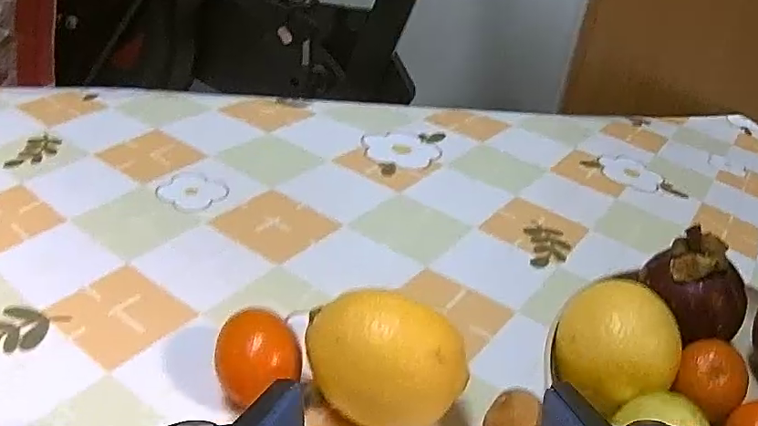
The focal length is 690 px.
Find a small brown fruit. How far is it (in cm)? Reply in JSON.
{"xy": [513, 423], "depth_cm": 25.9}
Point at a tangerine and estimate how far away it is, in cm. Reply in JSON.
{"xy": [256, 355], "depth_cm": 25.1}
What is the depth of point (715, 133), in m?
0.63
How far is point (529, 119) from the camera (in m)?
0.57
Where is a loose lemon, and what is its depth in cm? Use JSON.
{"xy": [388, 370], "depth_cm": 24.1}
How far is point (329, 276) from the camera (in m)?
0.34
